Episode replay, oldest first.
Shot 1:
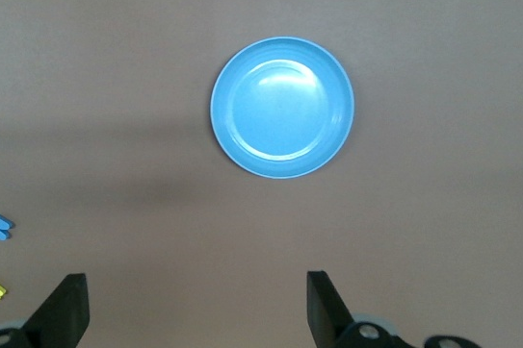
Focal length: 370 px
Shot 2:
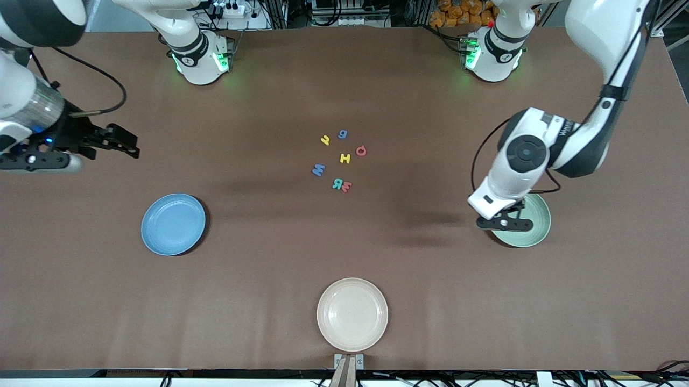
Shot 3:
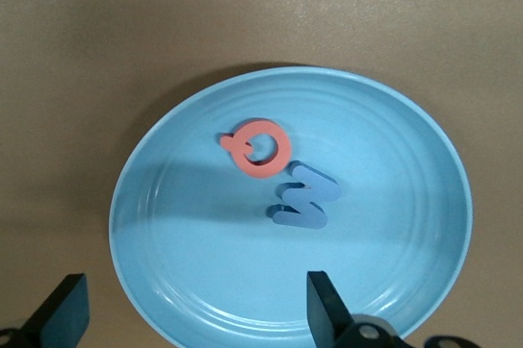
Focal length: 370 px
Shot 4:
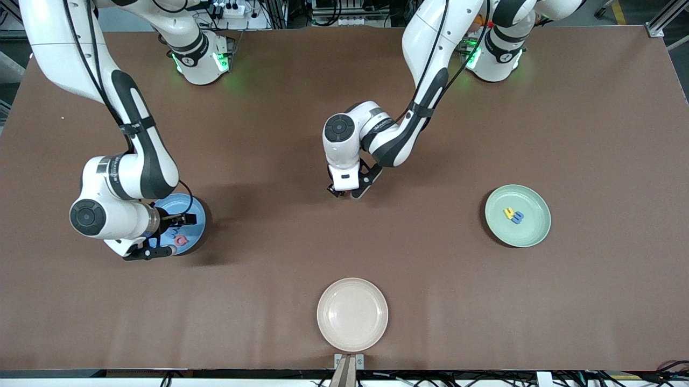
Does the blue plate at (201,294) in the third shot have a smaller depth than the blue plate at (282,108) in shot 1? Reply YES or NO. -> YES
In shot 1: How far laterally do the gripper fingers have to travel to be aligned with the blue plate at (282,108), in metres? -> right by 0.100 metres
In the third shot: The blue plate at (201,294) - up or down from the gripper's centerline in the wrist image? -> down
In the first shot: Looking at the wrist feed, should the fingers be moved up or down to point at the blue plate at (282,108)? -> up
